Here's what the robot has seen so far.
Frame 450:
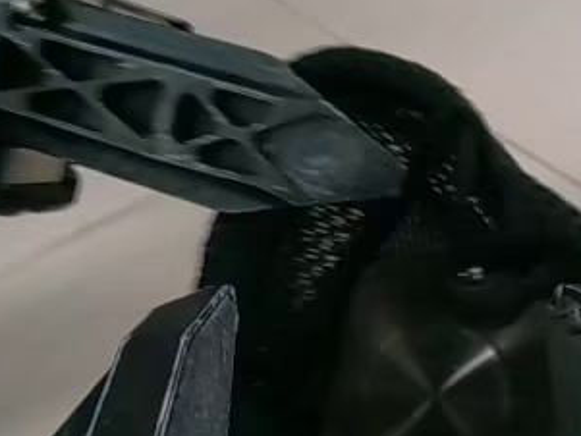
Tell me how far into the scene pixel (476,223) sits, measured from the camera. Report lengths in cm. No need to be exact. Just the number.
14
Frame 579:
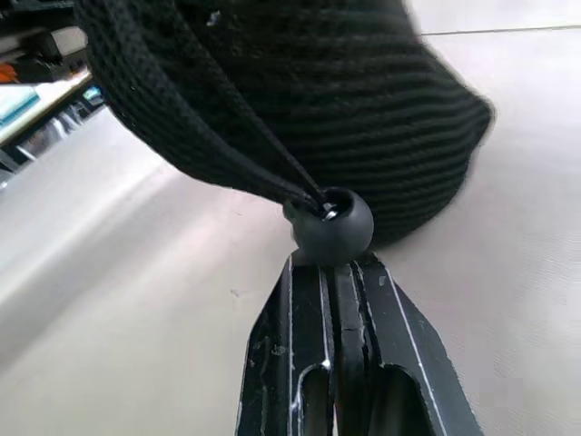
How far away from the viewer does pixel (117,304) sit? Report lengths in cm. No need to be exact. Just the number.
18
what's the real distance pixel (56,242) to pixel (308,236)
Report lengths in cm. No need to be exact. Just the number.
27
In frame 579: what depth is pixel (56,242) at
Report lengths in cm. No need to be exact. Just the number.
28
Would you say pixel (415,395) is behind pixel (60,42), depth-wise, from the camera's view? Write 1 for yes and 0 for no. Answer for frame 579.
0
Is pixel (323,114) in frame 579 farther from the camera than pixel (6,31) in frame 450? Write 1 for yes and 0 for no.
0
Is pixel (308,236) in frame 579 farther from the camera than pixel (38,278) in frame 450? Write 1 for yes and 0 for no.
0
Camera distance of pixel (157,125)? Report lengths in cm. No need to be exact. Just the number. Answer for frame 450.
13
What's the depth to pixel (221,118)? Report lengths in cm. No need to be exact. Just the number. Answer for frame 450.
12
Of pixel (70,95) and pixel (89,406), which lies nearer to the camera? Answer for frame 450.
pixel (89,406)
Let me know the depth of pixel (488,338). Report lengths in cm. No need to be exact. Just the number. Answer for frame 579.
9
